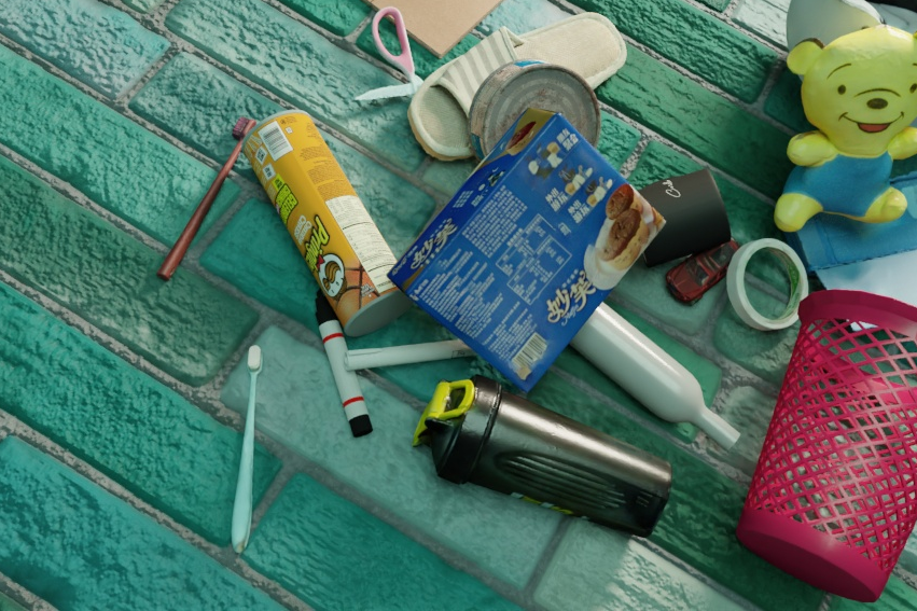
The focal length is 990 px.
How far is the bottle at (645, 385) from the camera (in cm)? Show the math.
Opposite edges: (586, 323), (735, 444)
Physical size across the view ≈ 18.3 cm
Apparent size = √((735 - 586)² + (444 - 323)²) = 192 px
Distance from the camera = focal length × physical size / apparent size = 990 × 18.3 / 192 = 94.4 cm
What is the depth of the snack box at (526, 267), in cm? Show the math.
Opposite edges: (605, 159), (457, 337)
Physical size across the view ≈ 20.9 cm
Apparent size = √((605 - 457)² + (337 - 159)²) = 231 px
Distance from the camera = focal length × physical size / apparent size = 990 × 20.9 / 231 = 89.6 cm
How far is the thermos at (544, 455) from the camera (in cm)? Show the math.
Opposite edges: (422, 411), (657, 523)
Physical size across the view ≈ 22.8 cm
Apparent size = √((657 - 422)² + (523 - 411)²) = 260 px
Distance from the camera = focal length × physical size / apparent size = 990 × 22.8 / 260 = 86.8 cm
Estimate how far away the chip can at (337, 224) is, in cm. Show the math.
Opposite edges: (268, 117), (387, 324)
Physical size across the view ≈ 22.7 cm
Apparent size = √((387 - 268)² + (324 - 117)²) = 239 px
Distance from the camera = focal length × physical size / apparent size = 990 × 22.7 / 239 = 94.0 cm
